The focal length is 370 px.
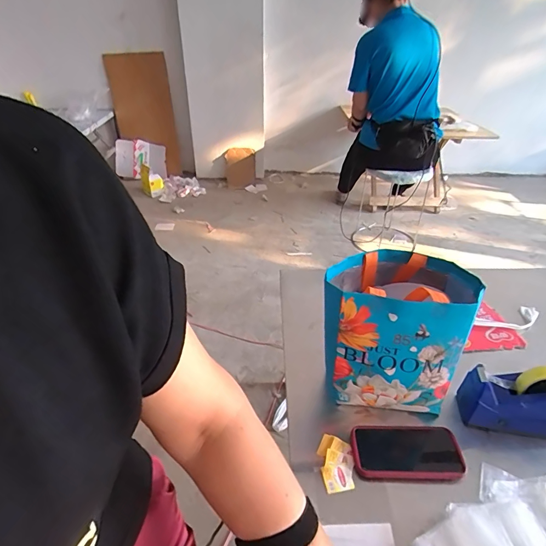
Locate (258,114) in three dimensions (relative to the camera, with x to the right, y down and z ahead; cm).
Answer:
(-10.3, -111.9, 261.2)

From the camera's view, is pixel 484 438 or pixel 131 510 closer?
pixel 131 510

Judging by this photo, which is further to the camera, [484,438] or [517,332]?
[517,332]

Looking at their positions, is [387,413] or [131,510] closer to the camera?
[131,510]

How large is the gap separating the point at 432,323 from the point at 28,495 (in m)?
0.526

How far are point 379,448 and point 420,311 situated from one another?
335mm

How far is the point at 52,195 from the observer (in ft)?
0.610

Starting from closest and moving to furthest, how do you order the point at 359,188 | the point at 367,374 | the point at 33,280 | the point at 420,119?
1. the point at 33,280
2. the point at 367,374
3. the point at 420,119
4. the point at 359,188

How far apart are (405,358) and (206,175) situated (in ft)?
8.268

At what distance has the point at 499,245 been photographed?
215.1cm

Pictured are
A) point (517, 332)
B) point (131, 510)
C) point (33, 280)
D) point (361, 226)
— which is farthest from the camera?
point (361, 226)

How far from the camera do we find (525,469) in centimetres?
60.7

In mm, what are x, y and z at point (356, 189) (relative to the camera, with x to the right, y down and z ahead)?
(623, -618, 2749)

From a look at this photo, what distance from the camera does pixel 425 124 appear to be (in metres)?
1.659

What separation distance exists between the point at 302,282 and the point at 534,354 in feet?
1.880

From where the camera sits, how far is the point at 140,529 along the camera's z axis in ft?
1.172

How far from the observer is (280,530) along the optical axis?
1.013 feet

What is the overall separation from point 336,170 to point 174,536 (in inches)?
102.91

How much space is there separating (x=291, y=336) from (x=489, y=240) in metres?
1.857

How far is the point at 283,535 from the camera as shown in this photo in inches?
12.18

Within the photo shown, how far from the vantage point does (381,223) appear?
2.300 metres

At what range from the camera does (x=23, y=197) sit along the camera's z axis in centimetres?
17.9

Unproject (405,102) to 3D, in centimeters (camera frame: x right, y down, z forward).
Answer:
(58.9, -75.5, 163.7)
